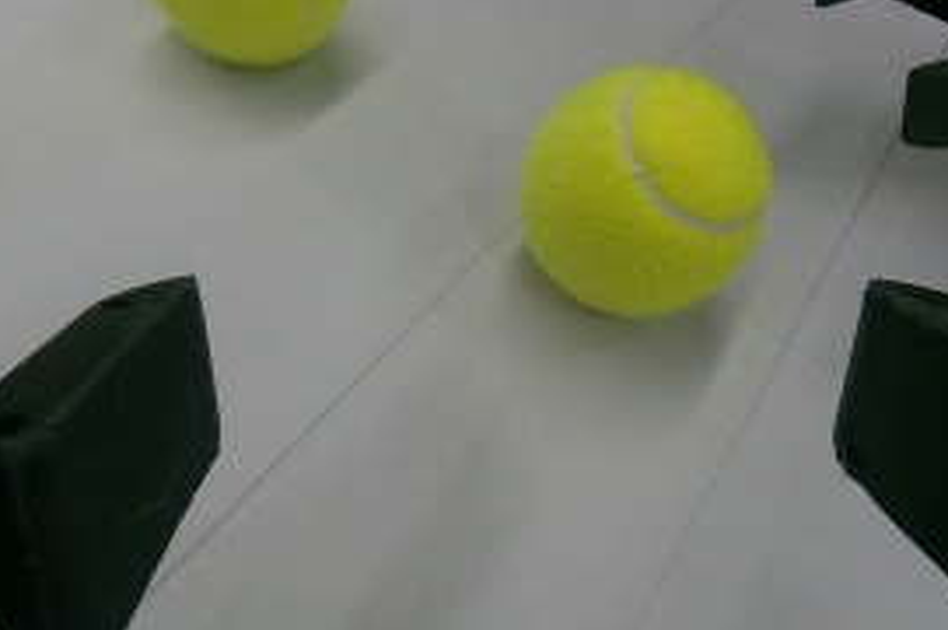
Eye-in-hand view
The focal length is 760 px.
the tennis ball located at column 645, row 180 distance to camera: 18.0 centimetres
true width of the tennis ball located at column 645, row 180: 6.2 centimetres
